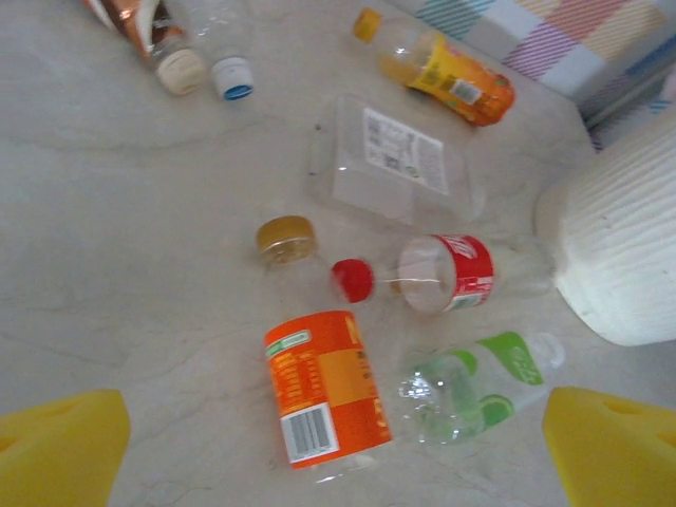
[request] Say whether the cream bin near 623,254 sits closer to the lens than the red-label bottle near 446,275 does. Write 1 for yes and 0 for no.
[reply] 0
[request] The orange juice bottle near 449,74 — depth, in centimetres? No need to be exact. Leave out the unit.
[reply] 45
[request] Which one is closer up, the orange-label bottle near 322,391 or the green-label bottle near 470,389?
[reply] orange-label bottle
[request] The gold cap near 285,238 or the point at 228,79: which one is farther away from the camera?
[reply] point at 228,79
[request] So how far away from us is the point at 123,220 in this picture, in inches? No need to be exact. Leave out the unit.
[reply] 10
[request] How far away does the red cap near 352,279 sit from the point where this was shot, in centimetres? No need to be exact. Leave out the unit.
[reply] 28
